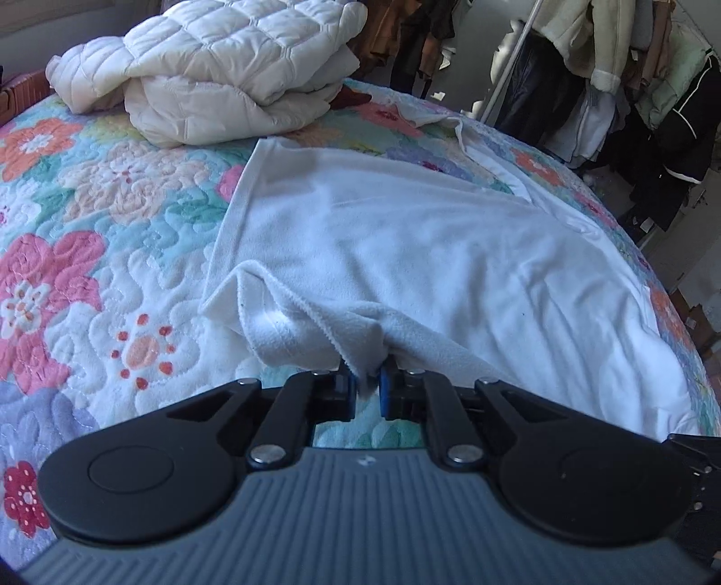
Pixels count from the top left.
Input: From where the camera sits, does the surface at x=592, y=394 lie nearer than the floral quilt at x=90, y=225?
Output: No.
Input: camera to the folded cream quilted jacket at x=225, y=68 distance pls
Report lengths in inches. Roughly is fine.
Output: 12 inches.
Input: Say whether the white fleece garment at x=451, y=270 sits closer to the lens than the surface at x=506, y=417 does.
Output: No.
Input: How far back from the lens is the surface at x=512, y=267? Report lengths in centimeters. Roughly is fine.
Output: 37 centimeters.
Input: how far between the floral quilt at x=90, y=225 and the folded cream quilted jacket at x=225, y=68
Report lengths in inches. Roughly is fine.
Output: 9 inches.
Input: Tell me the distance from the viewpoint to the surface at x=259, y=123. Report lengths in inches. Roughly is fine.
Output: 14 inches.
